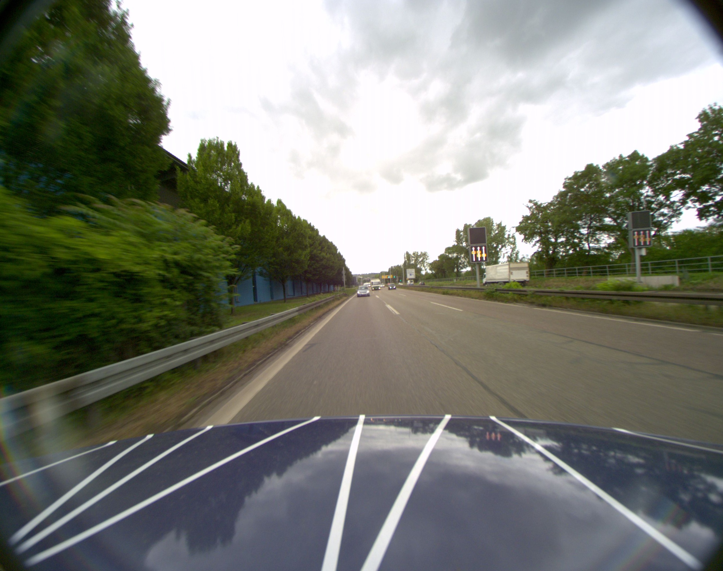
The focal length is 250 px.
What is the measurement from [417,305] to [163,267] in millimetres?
16670

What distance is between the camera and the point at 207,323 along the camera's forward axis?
5875 mm

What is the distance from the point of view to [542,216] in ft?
128

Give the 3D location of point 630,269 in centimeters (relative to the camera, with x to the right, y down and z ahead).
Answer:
(3127, -222, 2964)

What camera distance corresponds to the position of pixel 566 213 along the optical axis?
99.4ft

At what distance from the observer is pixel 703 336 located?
6567 millimetres

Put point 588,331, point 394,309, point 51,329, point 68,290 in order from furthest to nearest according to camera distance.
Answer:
point 394,309 → point 588,331 → point 68,290 → point 51,329

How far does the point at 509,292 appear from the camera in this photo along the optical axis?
16.2m

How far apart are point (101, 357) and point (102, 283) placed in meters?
0.98

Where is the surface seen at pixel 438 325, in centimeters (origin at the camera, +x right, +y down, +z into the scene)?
(299, 147, 1005)

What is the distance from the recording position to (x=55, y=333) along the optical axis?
9.01 ft

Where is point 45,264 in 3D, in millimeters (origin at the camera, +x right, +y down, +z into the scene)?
(-3190, -239, 2553)

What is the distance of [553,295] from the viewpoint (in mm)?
12481

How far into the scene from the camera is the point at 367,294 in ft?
123

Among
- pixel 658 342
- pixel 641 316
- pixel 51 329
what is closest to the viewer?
pixel 51 329

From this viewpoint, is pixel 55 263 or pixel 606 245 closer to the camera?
pixel 55 263

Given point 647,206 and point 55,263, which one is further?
point 647,206

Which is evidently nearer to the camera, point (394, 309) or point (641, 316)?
point (641, 316)

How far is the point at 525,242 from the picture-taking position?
41.0m

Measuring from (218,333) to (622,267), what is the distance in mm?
47542

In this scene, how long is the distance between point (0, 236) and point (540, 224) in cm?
4883

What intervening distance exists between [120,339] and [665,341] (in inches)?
442

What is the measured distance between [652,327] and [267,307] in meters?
25.3
